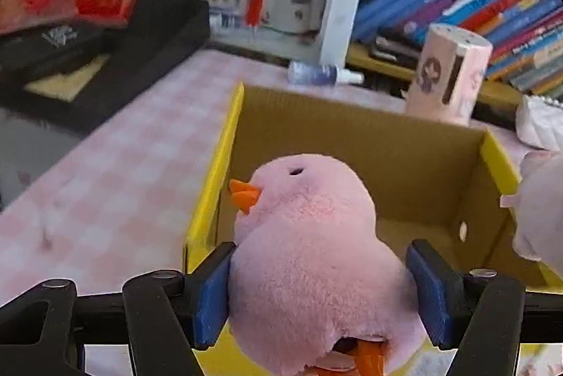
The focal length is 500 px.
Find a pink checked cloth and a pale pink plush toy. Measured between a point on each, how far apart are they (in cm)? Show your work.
Pink checked cloth: pixel (109, 214), depth ~ 40.8 cm
Pale pink plush toy: pixel (312, 274), depth ~ 11.7 cm
Difference across the image ~ 19.4 cm
Depth difference = 40.8 - 11.7 = 29.1 cm
Straight-line distance = sqrt(difference across the image**2 + depth difference**2) = sqrt(19.4**2 + 29.1**2) = 35.0 cm
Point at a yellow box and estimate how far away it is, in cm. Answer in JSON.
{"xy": [434, 181], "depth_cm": 47.3}
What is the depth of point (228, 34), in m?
0.86
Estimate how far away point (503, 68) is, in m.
0.84
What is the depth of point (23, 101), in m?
0.55
